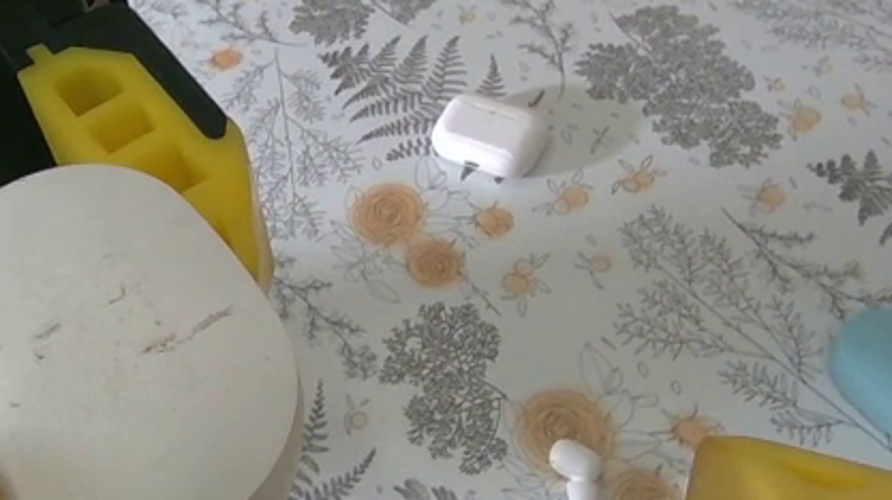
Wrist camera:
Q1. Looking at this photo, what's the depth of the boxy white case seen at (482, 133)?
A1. About 452 millimeters

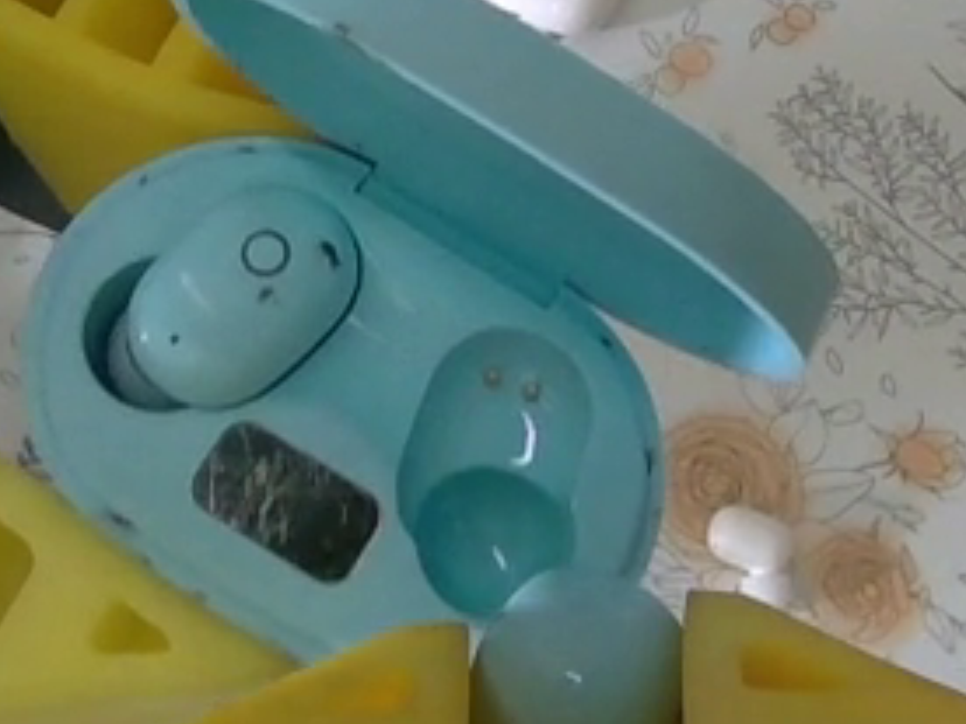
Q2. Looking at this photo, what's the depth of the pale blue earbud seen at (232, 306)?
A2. About 116 millimeters

